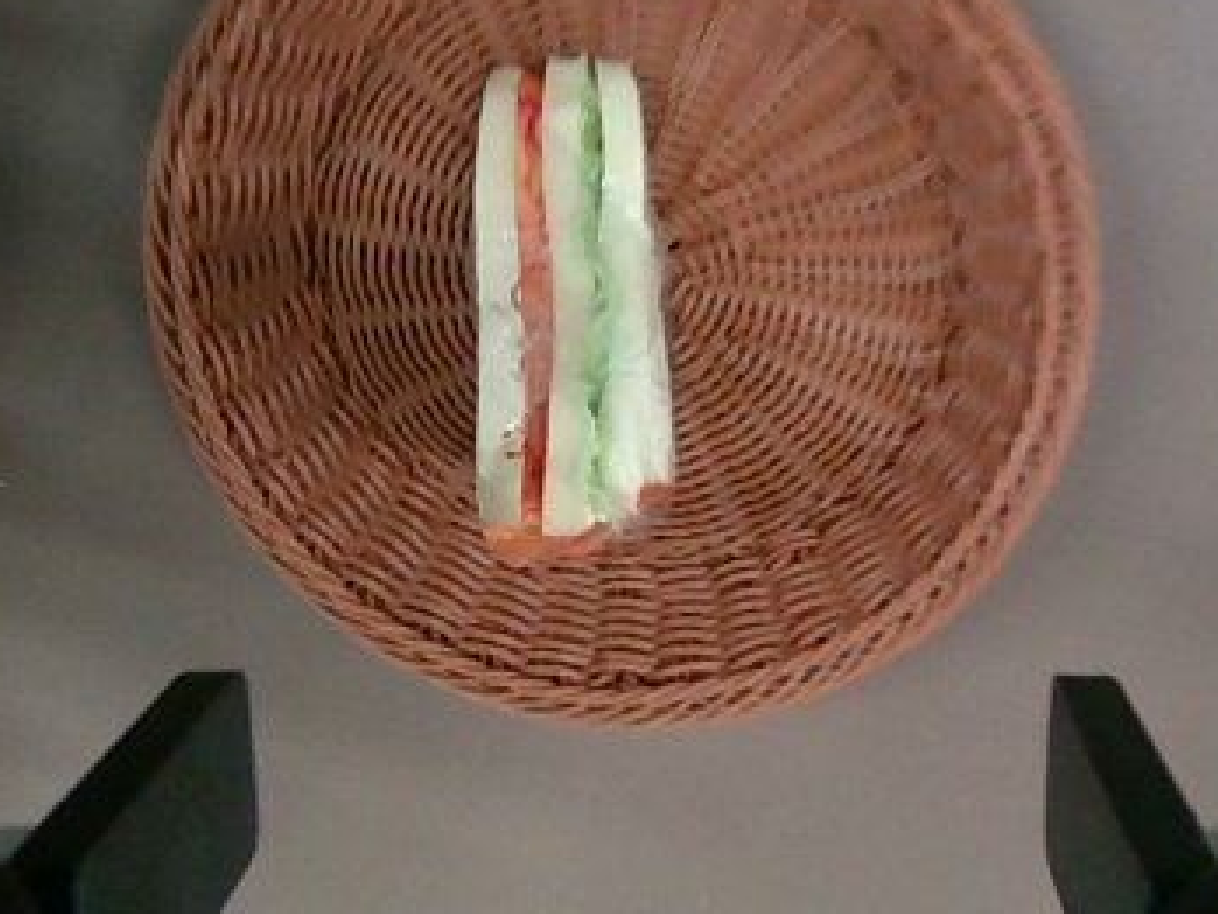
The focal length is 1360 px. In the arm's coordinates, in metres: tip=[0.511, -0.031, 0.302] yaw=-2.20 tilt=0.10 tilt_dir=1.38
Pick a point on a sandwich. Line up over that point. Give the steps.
Sandwich: at (565, 306)
Going straight down, the gripper lands at: (796, 238)
Error right in the image ~ -0.062 m
Error up in the image ~ -0.006 m
Image right, in the arm's axes = (cos(yaw), sin(yaw)) = (cos(-2.20), sin(-2.20)) = (-0.589, -0.808)
Image up, in the arm's axes = (-sin(yaw), cos(yaw)) = (0.808, -0.589)
Move = error right * image right + error up * image up = -0.062 * (-0.589, -0.808) + (-0.006) * (0.808, -0.589) = (0.032, 0.054) m
Goal = tip + move = (0.511, -0.031) + (0.032, 0.054) = (0.543, 0.023) m
Length of the move = sqrt(0.032**2 + 0.054**2) = 0.063 m
Already lined up (within 0.02 m)? 0.063 >= 0.02, so no
